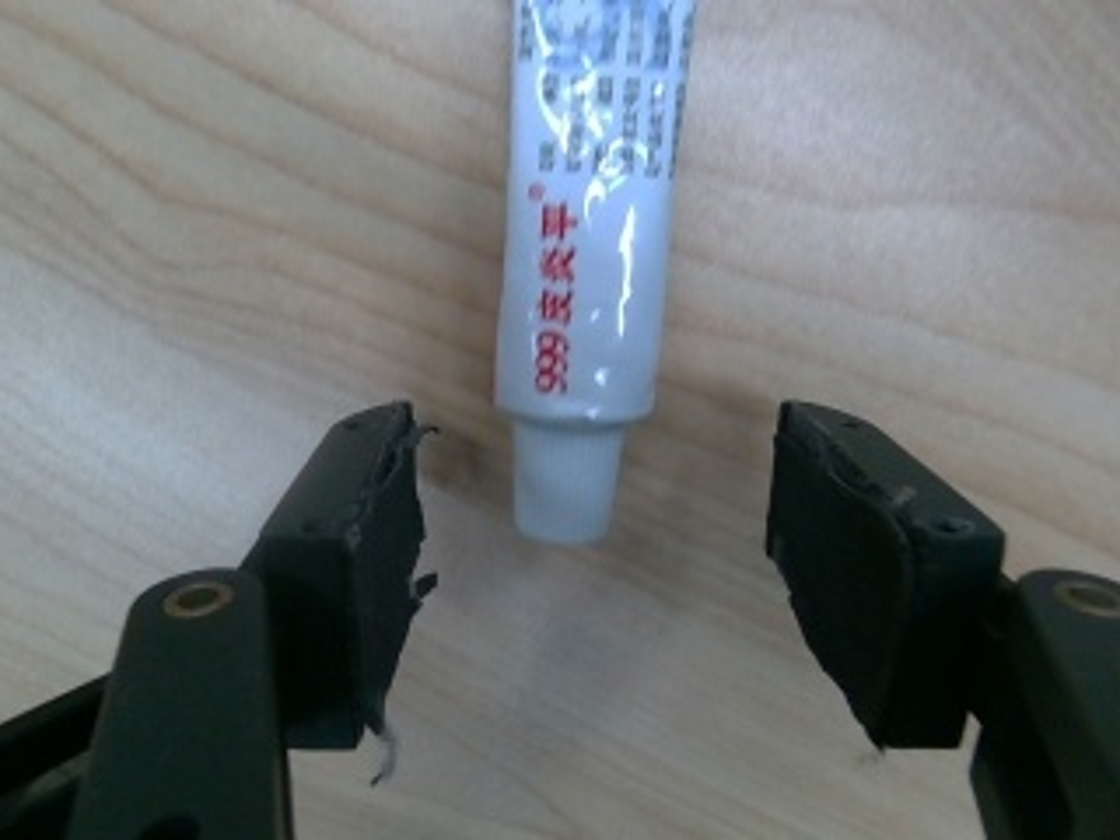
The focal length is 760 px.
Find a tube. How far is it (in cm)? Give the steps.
Location: (593, 225)
Edges: (507, 266), (668, 274)
Size in pixels = √((668 − 507)² + (274 − 266)²) = 161 px
True size ≈ 1.9 cm
Distance = focal length × true size ÷ size in pixels = 760 × 1.9 ÷ 161 = 9.0 cm
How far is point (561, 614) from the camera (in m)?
0.124
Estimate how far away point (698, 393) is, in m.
0.113
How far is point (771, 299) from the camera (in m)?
0.108
